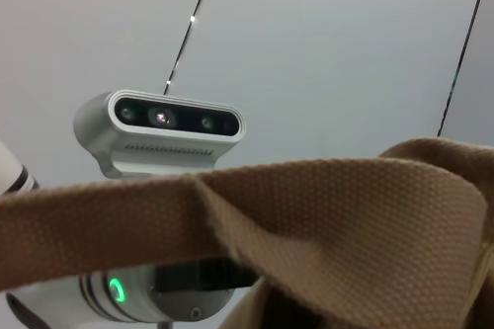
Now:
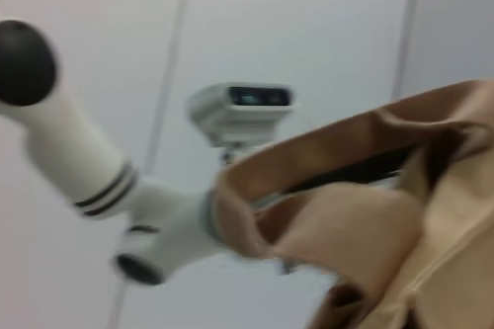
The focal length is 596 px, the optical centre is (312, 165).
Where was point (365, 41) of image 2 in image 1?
[414, 72]
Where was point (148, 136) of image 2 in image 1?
hidden
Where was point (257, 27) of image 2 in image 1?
[288, 41]
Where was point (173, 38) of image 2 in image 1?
[189, 41]
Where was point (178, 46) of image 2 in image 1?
[193, 52]
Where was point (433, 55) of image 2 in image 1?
[492, 99]
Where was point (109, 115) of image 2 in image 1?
hidden
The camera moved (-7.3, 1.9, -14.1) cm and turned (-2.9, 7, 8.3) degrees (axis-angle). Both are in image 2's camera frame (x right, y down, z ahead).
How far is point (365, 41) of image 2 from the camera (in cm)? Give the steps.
Same point in image 1: (414, 72)
Lens distortion: small
With the camera's turn undone = (414, 72) rotated by (2.9, -7, -8.3) degrees = (325, 34)
Shift in x = 325 - 365 = -40 px
Pixels from centre = 325 - 312 = 13 px
Depth = (focal length * move right - pixels from centre * move ahead) / shift = (596 * (-7.3) - 13 * (-14.1)) / (-40) = (-4350.8 - (-183.3)) / (-40) = -4167.5 / (-40) = 104.2 cm
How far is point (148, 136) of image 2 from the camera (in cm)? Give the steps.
Same point in image 1: hidden, so can't triangulate
Estimated depth: about 86.9 cm
